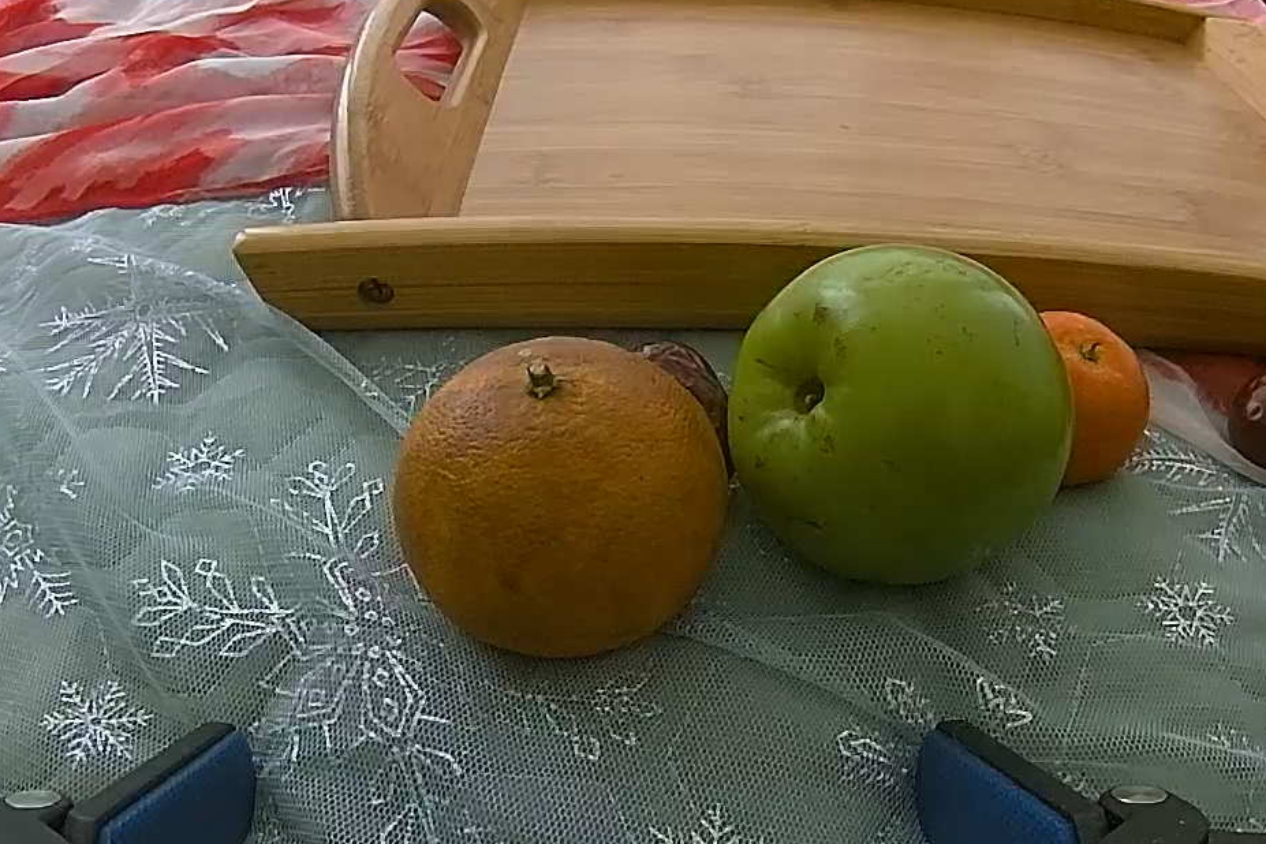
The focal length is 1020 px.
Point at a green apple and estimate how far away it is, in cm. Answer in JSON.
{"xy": [904, 411], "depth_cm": 14.4}
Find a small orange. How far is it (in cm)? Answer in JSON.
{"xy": [1109, 380], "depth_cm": 17.5}
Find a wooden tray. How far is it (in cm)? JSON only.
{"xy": [646, 139], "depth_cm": 27.8}
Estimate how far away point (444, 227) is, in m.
0.206
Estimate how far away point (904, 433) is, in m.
0.144
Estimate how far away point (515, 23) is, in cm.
35.2
